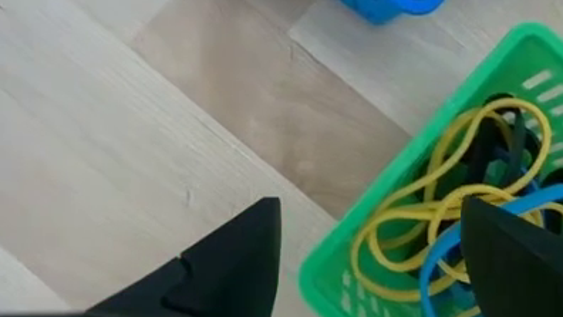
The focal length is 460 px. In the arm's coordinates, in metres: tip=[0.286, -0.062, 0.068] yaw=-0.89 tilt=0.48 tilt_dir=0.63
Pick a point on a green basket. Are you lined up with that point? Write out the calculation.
Green basket: pixel (549, 71)
Going straight down, the gripper lands at: (367, 214)
Gap right in the picture ~ 0.063 m
Gap up in the picture ~ 0.047 m
Picture right, in the arm's axes = (cos(yaw), sin(yaw)) = (cos(-0.89), sin(-0.89)) = (0.629, -0.777)
Picture up, in the arm's axes = (-sin(yaw), cos(yaw)) = (0.777, 0.629)
Move = gap right * picture right + gap up * picture up = 0.063 * (0.629, -0.777) + 0.047 * (0.777, 0.629) = (0.076, -0.019) m
Target = tip + move = (0.286, -0.062) + (0.076, -0.019) = (0.362, -0.081) m
Length of the move = sqrt(0.076**2 + (-0.019)**2) = 0.078 m
Lined up (within 0.02 m)? 0.078 >= 0.02, so no
